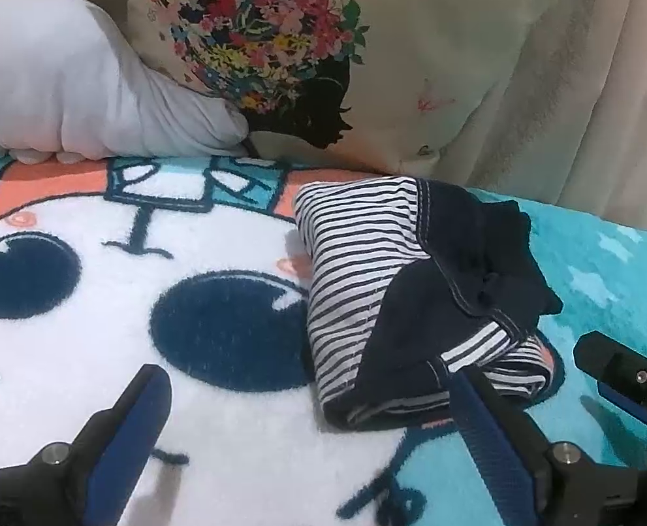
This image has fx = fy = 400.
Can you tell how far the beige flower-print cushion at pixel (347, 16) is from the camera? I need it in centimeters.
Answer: 24.3
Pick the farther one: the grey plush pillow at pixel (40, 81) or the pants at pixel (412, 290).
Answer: grey plush pillow
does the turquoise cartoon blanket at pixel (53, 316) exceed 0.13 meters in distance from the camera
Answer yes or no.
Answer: yes
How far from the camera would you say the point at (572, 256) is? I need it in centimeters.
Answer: 34.4
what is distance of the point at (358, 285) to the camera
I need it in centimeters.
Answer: 19.8
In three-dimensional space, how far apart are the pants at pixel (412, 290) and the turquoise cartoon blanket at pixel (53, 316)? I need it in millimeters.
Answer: 208
